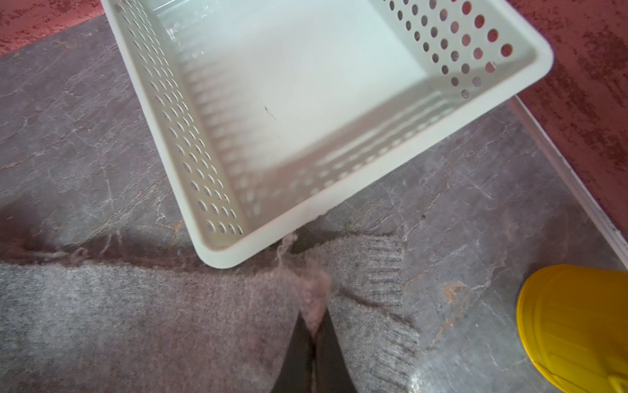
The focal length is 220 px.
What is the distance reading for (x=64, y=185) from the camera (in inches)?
9.43

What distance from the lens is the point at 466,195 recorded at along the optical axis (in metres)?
0.209

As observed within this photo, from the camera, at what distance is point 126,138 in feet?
0.812

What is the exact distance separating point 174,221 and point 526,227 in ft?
1.088

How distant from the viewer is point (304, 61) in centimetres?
24.9

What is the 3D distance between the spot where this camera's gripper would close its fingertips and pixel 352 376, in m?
0.125

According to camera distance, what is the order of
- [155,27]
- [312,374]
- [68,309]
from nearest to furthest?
1. [312,374]
2. [68,309]
3. [155,27]

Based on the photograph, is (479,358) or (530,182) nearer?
(479,358)

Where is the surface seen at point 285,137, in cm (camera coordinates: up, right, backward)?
(5.5, -2.5, -22.9)

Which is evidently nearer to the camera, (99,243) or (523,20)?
(523,20)

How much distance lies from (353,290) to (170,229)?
0.605 ft

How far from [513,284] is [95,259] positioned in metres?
0.386

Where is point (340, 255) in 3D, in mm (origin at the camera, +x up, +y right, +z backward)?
(-53, 28, -203)

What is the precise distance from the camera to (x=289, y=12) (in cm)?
26.4

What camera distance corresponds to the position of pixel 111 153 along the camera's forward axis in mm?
245

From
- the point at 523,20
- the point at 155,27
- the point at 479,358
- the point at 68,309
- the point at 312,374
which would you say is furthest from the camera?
the point at 155,27

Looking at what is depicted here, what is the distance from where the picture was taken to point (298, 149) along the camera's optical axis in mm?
225

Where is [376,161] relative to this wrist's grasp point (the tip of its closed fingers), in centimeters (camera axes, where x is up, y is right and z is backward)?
(6.9, 4.0, -3.9)

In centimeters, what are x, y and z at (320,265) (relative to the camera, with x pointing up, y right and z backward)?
(-6.1, 0.9, -20.2)

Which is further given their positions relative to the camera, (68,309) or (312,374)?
(68,309)

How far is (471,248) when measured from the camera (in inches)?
7.79

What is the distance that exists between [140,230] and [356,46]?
0.294 meters

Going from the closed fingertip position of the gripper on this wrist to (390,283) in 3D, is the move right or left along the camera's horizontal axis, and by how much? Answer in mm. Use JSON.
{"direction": "right", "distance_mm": 70}

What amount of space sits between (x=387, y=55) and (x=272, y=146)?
15.8cm

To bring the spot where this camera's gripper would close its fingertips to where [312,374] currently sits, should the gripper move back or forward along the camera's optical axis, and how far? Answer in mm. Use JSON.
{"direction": "back", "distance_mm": 23}

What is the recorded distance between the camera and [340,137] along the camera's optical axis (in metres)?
0.225

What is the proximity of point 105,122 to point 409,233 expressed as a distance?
35.1 cm
